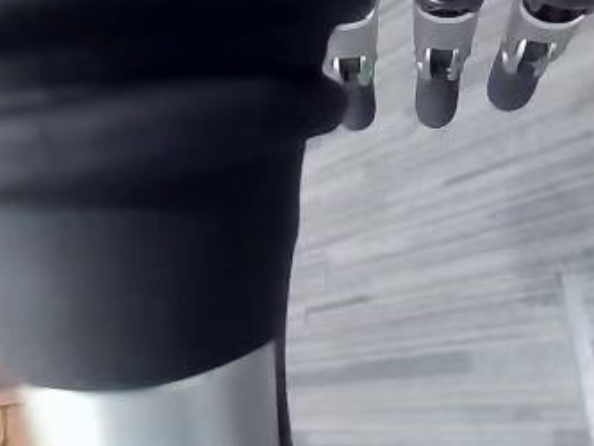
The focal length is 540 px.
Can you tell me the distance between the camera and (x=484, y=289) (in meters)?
0.684

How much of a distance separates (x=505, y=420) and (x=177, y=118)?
0.708 meters

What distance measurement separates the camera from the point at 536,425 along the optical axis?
61.8 cm

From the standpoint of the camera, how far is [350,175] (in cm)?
89.9

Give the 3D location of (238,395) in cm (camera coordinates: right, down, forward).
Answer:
(-0.7, 2.0, 6.3)

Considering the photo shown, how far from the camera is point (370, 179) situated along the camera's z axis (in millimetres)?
862

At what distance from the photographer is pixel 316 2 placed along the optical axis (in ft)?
0.192

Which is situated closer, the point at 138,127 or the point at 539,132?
the point at 138,127

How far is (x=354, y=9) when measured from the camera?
0.064 m

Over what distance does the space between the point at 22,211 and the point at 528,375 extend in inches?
26.75

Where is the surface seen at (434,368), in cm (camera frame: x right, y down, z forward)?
(19.4, 20.6, 74.0)

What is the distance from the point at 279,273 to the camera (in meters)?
0.067

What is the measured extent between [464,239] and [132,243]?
0.699 m

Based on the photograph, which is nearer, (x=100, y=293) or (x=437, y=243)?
(x=100, y=293)

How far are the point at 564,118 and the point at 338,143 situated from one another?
0.407 metres

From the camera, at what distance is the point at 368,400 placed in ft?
2.754

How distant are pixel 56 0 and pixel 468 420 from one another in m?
0.745

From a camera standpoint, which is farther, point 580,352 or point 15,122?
point 580,352

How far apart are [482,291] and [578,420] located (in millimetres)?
190

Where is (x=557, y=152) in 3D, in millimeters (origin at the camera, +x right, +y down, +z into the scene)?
(311, -85, 617)

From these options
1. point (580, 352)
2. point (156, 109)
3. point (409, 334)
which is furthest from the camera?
point (409, 334)

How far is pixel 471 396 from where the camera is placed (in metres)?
0.689

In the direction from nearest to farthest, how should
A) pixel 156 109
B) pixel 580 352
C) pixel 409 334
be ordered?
pixel 156 109, pixel 580 352, pixel 409 334
